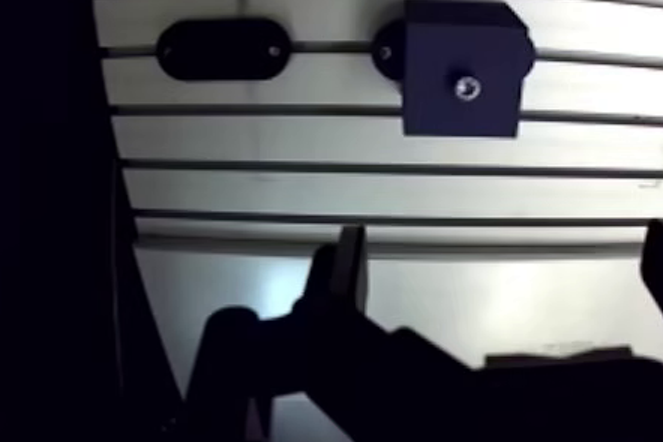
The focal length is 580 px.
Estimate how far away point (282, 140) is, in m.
0.448
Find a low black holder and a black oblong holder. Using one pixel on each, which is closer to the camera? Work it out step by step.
Low black holder: at (456, 51), depth ≈ 34.4 cm
Black oblong holder: at (236, 48), depth ≈ 39.5 cm
Comparison: 34.4 < 39.5
Closer to the camera: low black holder
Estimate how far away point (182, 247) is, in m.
0.485
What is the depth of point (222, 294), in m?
0.510
